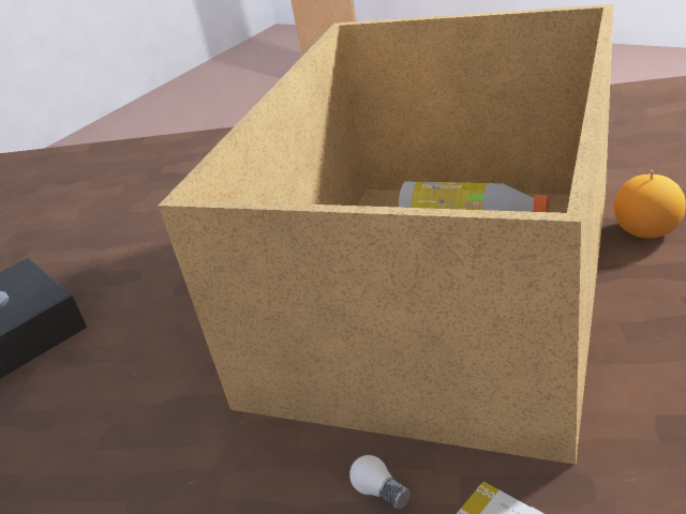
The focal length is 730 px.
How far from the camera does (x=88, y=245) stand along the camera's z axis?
96.1 cm

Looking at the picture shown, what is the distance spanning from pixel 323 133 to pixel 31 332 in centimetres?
37.9

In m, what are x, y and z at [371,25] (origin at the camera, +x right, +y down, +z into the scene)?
(0.032, -0.261, 0.822)

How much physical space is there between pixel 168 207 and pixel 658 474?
1.349 feet

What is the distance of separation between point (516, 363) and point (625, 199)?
317 millimetres

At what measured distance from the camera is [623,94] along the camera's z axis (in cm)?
106.5

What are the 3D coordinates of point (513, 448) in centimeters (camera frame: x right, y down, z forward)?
(13.3, 14.9, 57.3)

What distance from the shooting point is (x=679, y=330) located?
66.0 cm

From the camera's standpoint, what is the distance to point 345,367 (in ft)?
1.910

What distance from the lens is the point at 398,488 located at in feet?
1.779

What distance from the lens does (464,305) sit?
50.5cm

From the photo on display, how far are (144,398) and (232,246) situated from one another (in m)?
0.237

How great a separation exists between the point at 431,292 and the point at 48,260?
62.6 cm

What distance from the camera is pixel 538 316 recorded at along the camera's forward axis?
1.606 feet

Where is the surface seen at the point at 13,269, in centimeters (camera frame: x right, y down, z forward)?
(-38.6, 1.4, 84.5)

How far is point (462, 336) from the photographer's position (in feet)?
1.713

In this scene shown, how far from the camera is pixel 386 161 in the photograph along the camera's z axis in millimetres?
920
